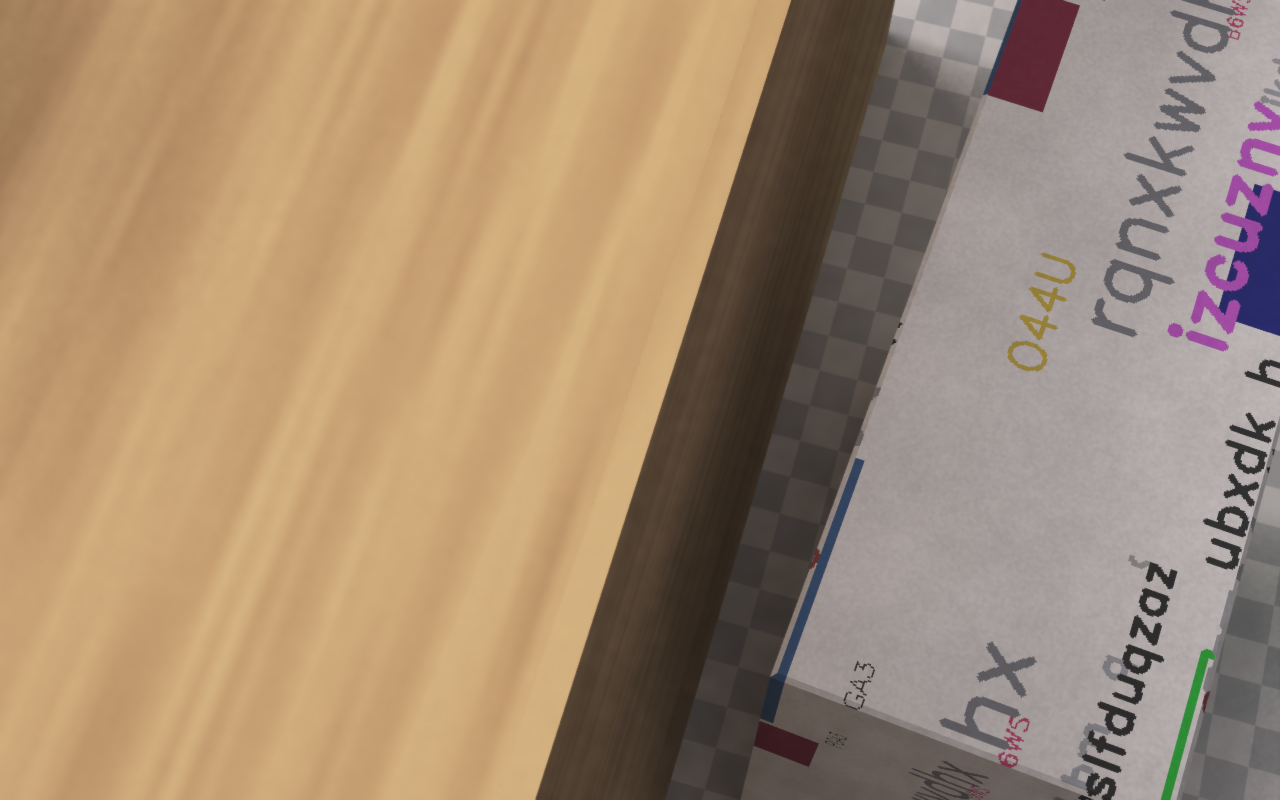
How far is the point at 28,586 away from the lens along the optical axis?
189mm

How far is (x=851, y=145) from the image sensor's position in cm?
49.4

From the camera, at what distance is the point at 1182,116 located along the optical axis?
280 millimetres

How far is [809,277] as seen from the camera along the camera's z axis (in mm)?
460

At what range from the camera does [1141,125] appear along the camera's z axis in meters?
0.279

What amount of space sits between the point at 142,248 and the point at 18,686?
54 millimetres

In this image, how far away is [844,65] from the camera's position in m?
0.360

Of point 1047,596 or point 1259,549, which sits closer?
point 1047,596

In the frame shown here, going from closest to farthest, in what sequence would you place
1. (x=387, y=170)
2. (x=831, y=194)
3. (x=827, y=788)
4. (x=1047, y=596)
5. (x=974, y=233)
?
(x=387, y=170) < (x=1047, y=596) < (x=974, y=233) < (x=827, y=788) < (x=831, y=194)

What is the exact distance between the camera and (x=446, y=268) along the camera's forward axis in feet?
0.665

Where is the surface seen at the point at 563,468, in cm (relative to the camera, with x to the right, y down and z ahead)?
(-0.9, 0.8, 19.3)

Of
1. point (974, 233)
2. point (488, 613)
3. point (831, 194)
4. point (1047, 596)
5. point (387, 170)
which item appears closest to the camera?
point (488, 613)

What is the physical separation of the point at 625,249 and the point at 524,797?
2.59 inches

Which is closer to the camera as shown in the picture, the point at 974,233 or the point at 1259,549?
the point at 974,233

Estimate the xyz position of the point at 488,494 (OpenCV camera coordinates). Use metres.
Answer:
(-0.017, 0.011, 0.192)

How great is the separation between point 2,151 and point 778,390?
10.91 inches

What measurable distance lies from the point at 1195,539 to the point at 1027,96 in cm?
7.9

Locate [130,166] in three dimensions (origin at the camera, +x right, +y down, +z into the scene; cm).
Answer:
(-6.3, -2.9, 20.9)

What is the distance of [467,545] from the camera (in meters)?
0.190

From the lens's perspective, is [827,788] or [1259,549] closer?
[827,788]

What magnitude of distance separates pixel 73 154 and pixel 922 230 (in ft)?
1.129

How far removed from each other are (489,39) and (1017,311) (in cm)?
10.0

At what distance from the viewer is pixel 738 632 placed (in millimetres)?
470
